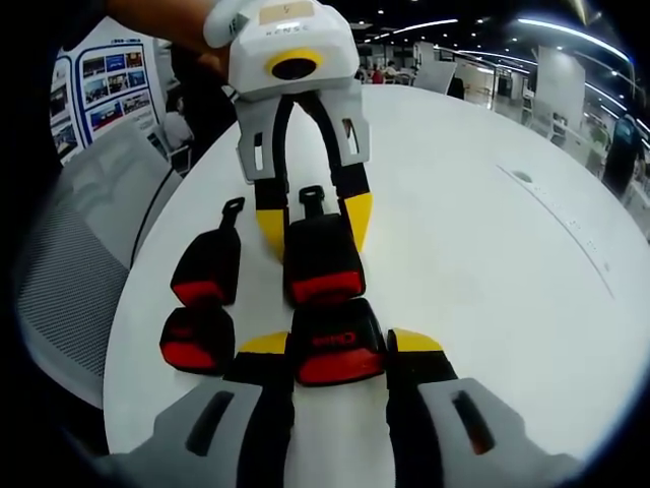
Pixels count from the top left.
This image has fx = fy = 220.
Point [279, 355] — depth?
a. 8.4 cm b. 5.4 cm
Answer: a.
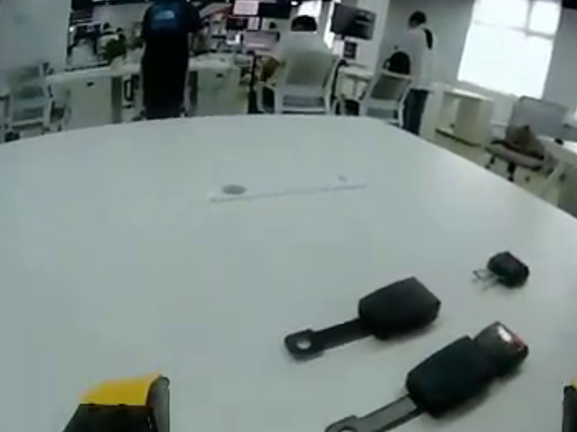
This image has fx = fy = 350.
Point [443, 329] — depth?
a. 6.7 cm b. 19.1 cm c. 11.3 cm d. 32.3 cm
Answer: d.
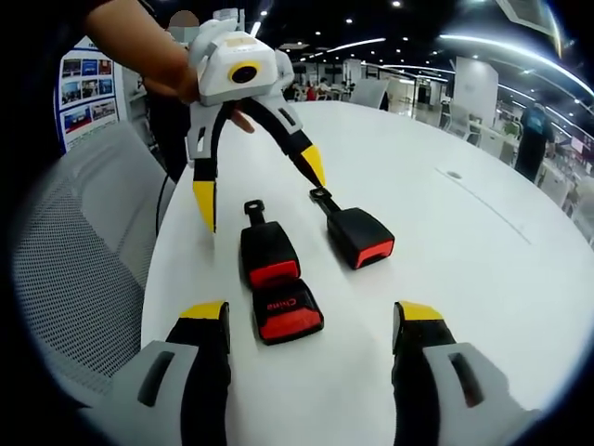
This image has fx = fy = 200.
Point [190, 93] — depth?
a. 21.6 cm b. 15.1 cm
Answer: b.
